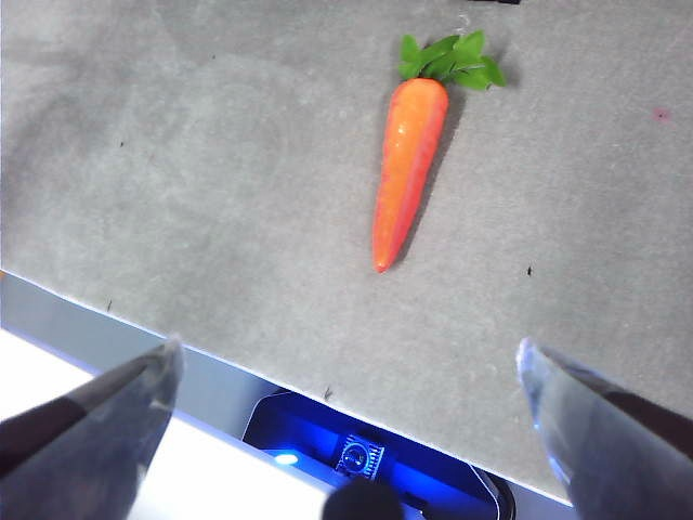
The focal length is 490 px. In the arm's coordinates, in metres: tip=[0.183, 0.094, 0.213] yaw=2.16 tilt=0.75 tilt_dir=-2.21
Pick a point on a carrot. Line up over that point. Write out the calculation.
Carrot: pixel (409, 163)
Going straight down, the gripper lands at: (445, 396)
Error right in the picture ≈ -0.013 m
Error up in the picture ≈ 0.154 m
Picture right, in the arm's axes = (cos(yaw), sin(yaw)) = (cos(2.16), sin(2.16)) = (-0.556, 0.831)
Picture up, in the arm's axes = (-sin(yaw), cos(yaw)) = (-0.831, -0.556)
Move = error right · picture right + error up · picture up = -0.013 · (-0.556, 0.831) + 0.154 · (-0.831, -0.556) = (-0.121, -0.096) m
Goal = tip + move = (0.183, 0.094) + (-0.121, -0.096) = (0.062, -0.002) m
Length of the move = √((-0.121)² + (-0.096)²) = 0.154 m
Lined up to begin with (within 0.02 m)? 0.154 ≥ 0.02, so no
